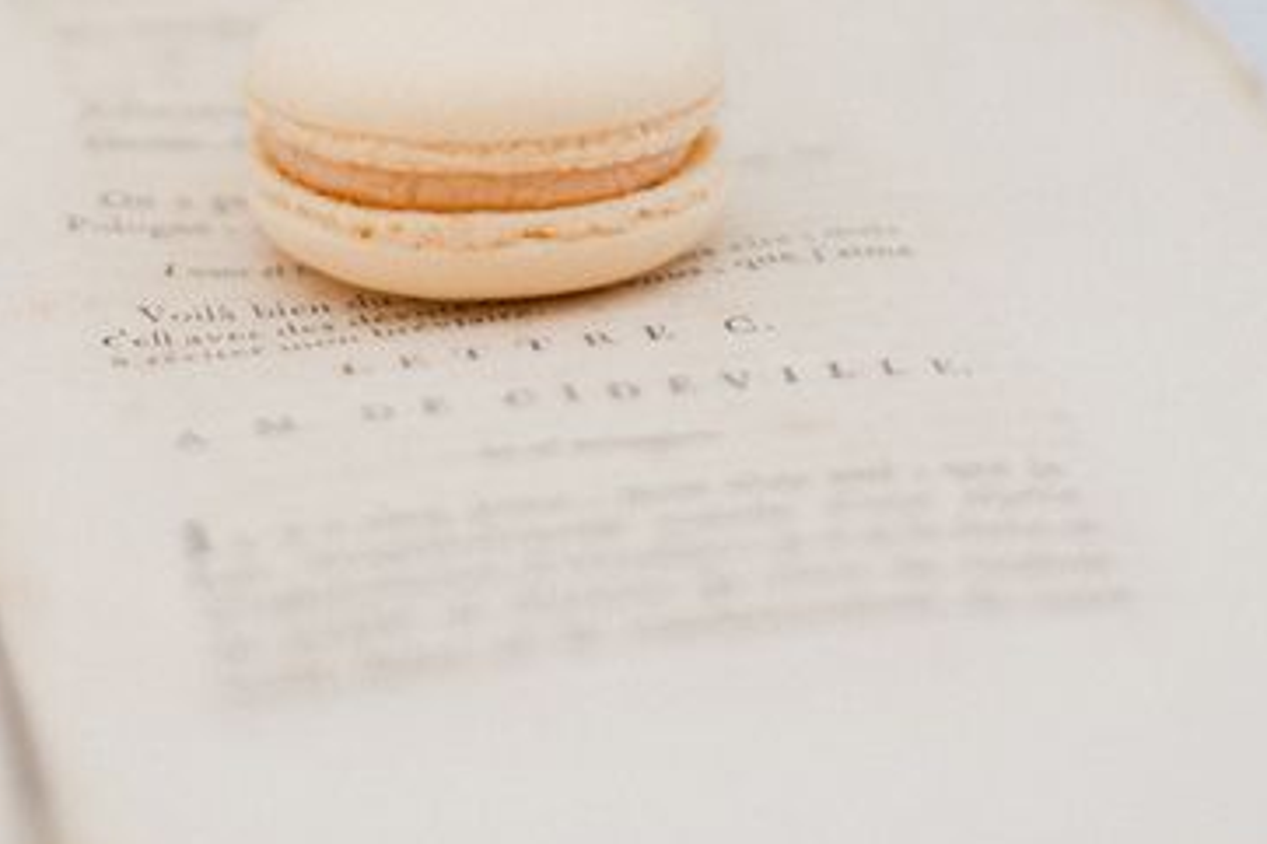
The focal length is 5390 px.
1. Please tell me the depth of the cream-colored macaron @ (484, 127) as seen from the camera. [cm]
50.1
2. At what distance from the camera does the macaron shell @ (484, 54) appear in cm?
50.4
